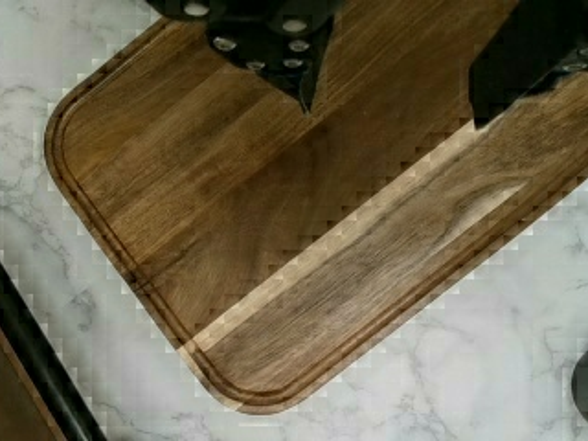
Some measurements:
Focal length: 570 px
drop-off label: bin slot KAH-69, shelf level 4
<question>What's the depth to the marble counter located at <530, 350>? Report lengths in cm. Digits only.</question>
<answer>43.7</answer>
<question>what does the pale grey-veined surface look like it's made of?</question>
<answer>It looks like white marble or a marble-look material.</answer>
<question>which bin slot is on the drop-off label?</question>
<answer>The bin slot is KAH-69.</answer>
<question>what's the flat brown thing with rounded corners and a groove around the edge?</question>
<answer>a cutting board</answer>
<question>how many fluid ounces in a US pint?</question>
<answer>16 US fl oz</answer>
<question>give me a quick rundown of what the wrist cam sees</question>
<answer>A brown cutting board with rounded corners and a groove around its edge lies on a pale, veined surface. Black gripper parts reach in from the top of the frame. There's a dark bar-like edge at the lower left and part of a dark rounded object at the right edge.</answer>
